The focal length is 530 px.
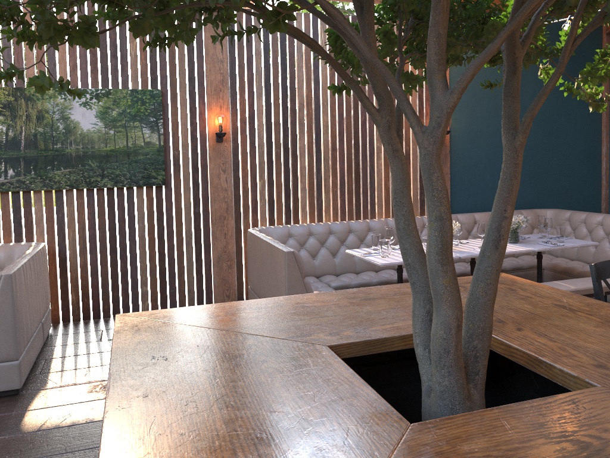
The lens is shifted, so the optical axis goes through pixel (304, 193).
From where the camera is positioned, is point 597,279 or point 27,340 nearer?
point 597,279

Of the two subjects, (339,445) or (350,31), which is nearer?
(339,445)

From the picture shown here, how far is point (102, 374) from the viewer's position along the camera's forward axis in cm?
398

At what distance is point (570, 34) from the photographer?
1.30 metres

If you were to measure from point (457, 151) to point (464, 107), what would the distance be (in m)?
0.56

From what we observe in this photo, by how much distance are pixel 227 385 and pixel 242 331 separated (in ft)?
1.42

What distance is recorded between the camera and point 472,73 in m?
1.21

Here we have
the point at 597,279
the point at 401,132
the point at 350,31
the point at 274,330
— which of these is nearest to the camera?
the point at 350,31

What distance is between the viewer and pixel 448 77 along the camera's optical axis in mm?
6540

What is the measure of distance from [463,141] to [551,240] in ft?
5.75

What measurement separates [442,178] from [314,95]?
4860 millimetres

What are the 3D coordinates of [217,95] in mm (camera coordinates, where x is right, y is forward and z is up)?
(-946, 5675, 1051)

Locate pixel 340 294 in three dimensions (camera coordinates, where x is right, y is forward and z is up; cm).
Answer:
(15, 223, -43)

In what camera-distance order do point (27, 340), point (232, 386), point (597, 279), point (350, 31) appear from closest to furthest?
point (350, 31)
point (232, 386)
point (597, 279)
point (27, 340)

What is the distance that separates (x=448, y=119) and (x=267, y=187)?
15.5 ft

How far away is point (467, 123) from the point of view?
22.0ft

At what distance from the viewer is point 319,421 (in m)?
1.14

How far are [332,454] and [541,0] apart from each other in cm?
103

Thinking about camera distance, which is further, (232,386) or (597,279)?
(597,279)

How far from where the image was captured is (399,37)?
181 cm

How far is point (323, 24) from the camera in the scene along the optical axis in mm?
6011

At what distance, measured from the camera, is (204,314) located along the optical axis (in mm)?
1982

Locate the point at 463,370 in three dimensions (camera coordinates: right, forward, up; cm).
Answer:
(41, 137, -46)
